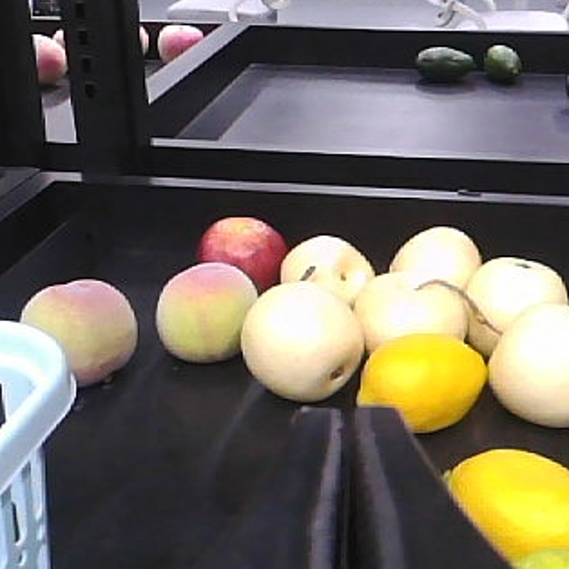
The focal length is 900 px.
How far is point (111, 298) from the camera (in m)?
0.656
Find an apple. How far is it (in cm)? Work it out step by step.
Pixel: (203, 305)
Edges: (187, 359), (219, 263)
Apparent size = sqrt((219 - 187)^2 + (359 - 263)^2) = 101 px
True size: about 7.7 cm
Depth = focal length * true size / apparent size = 900 * 7.7 / 101 = 68.6 cm
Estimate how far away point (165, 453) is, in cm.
58.4
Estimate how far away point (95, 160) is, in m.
0.881
